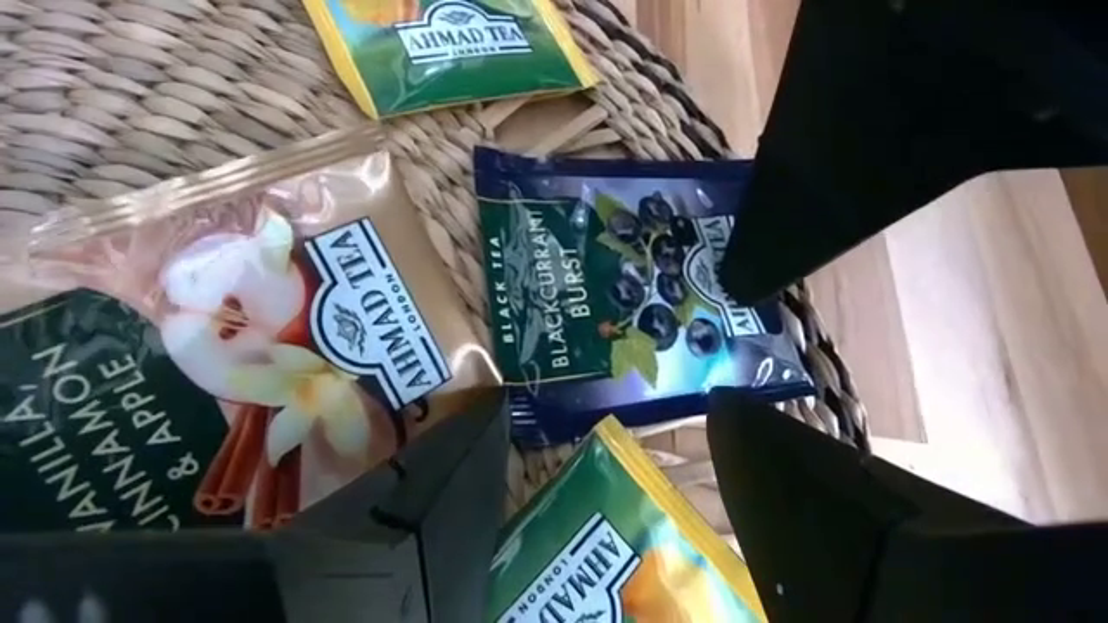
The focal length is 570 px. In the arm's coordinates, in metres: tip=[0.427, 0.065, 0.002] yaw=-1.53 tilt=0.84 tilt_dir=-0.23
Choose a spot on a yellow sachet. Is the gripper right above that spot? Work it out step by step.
Yellow sachet: at (605, 537)
Where the gripper would land: (612, 412)
Offset right in the picture ~ -0.003 m
Offset up in the picture ~ -0.023 m
Picture right, in the arm's axes = (cos(yaw), sin(yaw)) = (cos(-1.53), sin(-1.53)) = (0.041, -0.999)
Picture up, in the arm's axes = (-sin(yaw), cos(yaw)) = (0.999, 0.041)
Move = offset right * picture right + offset up * picture up = -0.003 * (0.041, -0.999) + (-0.023) * (0.999, 0.041) = (-0.023, 0.002) m
New position = tip + move = (0.427, 0.065) + (-0.023, 0.002) = (0.404, 0.067) m
Length of the move = sqrt((-0.023)**2 + 0.002**2) = 0.023 m
Lined up (within 0.02 m)? 0.023 >= 0.02, so no
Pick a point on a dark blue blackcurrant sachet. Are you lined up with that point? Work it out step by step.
Dark blue blackcurrant sachet: at (605, 284)
Where the gripper would land: (612, 412)
Offset right in the picture ~ -0.001 m
Offset up in the picture ~ 0.027 m
Picture right, in the arm's axes = (cos(yaw), sin(yaw)) = (cos(-1.53), sin(-1.53)) = (0.041, -0.999)
Picture up, in the arm's axes = (-sin(yaw), cos(yaw)) = (0.999, 0.041)
Move = offset right * picture right + offset up * picture up = -0.001 * (0.041, -0.999) + 0.027 * (0.999, 0.041) = (0.027, 0.002) m
New position = tip + move = (0.427, 0.065) + (0.027, 0.002) = (0.454, 0.067) m
Length of the move = sqrt(0.027**2 + 0.002**2) = 0.027 m
Lined up (within 0.02 m)? 0.027 >= 0.02, so no
